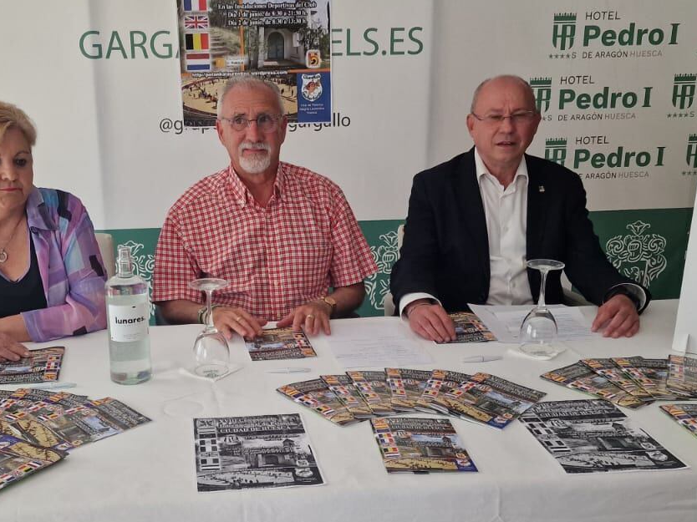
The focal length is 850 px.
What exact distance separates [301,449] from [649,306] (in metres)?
1.39

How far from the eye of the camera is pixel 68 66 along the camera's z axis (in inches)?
148

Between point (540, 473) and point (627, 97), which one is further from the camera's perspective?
point (627, 97)

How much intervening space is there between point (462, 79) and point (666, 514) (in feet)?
9.51

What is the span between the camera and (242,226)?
2.73 m

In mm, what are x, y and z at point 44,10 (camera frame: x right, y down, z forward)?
(-1324, -1089, 3689)

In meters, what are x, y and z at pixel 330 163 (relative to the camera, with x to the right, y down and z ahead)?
(-0.09, -0.45, 4.06)

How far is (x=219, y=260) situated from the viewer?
8.98 feet

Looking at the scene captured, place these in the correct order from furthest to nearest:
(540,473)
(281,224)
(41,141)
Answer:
(41,141) > (281,224) > (540,473)

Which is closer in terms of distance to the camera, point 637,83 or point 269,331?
point 269,331

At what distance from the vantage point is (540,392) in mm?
1854

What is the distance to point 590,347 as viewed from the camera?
2.16m

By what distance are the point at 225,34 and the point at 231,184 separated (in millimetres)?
1380

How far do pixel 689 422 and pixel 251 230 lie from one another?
4.80ft

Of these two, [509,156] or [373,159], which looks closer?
[509,156]

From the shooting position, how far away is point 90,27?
3.74m

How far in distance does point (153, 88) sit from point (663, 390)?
2723 mm

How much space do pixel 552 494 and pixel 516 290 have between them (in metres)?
1.44

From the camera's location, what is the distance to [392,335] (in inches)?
88.8

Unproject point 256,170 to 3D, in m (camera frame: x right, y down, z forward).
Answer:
(-0.29, -0.28, 2.72)

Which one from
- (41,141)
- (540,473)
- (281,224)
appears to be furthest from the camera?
(41,141)

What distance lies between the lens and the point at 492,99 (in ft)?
9.13

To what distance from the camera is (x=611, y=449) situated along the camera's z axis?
1.59 metres
